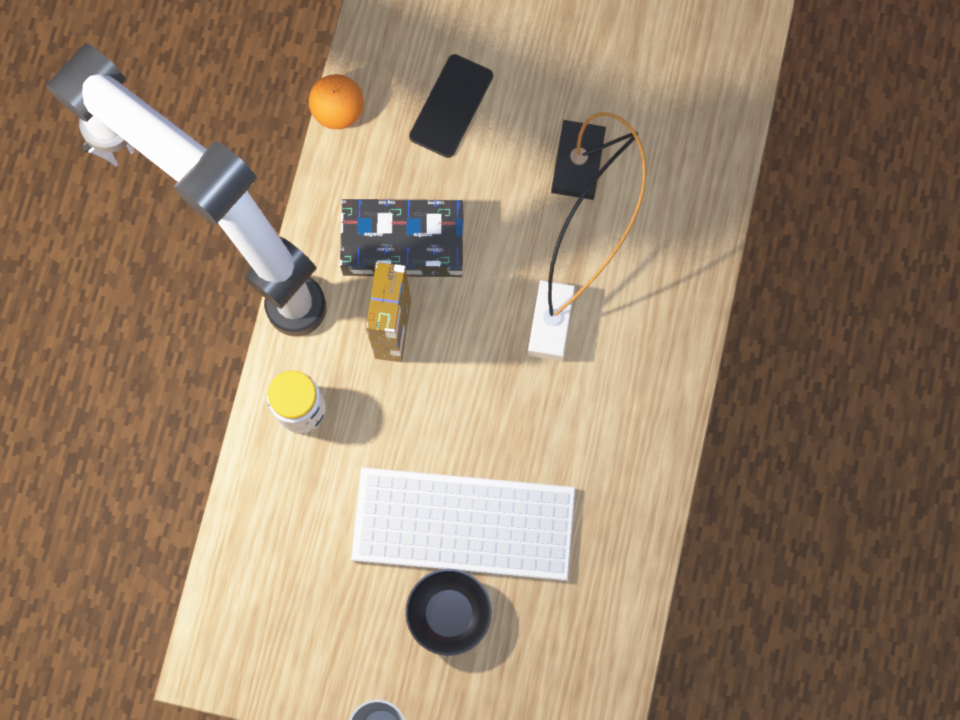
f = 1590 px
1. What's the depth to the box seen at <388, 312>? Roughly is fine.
210 centimeters
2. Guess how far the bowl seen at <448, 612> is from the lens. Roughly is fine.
220 centimeters
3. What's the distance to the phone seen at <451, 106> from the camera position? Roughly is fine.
236 centimeters
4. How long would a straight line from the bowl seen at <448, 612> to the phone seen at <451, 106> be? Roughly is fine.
74 centimeters
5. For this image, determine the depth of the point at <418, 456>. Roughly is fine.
225 centimeters
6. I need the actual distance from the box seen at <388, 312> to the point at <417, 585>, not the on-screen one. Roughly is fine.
38 centimeters
